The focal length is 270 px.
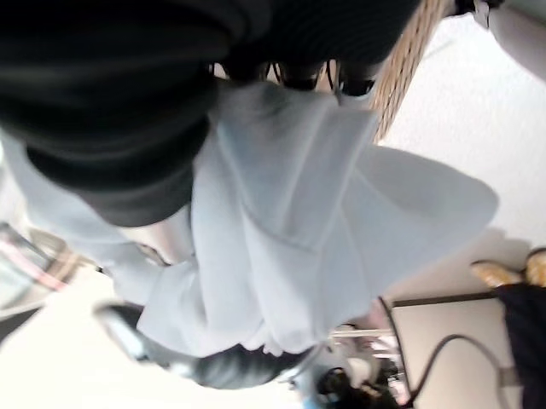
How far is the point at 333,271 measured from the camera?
0.109 metres

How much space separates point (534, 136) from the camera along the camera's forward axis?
0.734 meters

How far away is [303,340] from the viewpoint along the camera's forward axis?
11.8 centimetres

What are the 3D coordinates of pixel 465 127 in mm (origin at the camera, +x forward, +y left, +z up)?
(743, -565, 248)

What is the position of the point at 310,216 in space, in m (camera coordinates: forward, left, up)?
(0.087, -0.017, 0.000)

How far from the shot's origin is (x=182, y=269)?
0.123 metres

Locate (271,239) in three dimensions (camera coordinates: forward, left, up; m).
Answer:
(0.086, -0.004, -0.007)

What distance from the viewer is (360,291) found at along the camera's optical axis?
11.3 cm

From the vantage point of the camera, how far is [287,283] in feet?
0.319

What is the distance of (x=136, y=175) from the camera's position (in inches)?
2.65

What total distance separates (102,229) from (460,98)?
2.837 feet

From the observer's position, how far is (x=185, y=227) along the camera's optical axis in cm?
9.0

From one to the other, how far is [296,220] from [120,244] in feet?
0.287

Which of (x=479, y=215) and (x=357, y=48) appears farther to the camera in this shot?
(x=479, y=215)

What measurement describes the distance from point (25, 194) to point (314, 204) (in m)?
0.112

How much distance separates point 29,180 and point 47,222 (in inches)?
0.79

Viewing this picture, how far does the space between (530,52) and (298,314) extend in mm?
383

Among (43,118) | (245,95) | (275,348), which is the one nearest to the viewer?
(43,118)

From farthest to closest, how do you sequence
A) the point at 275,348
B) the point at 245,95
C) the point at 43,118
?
the point at 275,348 → the point at 245,95 → the point at 43,118

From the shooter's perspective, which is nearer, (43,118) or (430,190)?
(43,118)

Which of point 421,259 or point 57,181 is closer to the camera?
point 57,181

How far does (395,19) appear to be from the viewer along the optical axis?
0.065m
